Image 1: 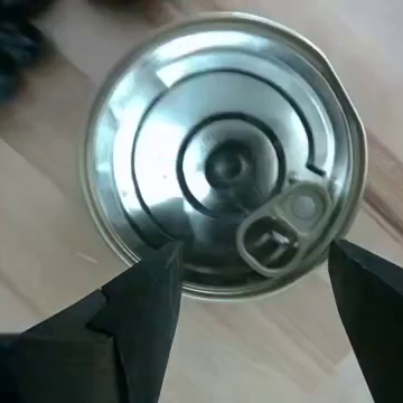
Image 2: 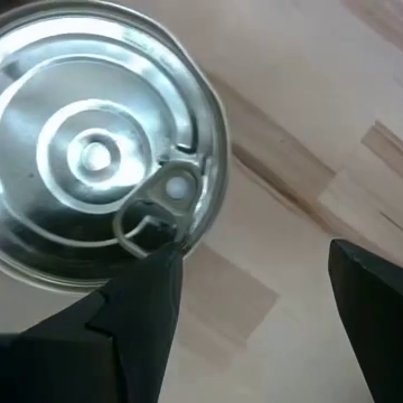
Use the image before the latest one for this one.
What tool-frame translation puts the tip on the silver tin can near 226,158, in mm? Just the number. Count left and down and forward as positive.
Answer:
+12, -22, +39
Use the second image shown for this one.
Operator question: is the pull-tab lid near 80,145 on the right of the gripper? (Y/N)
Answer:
N
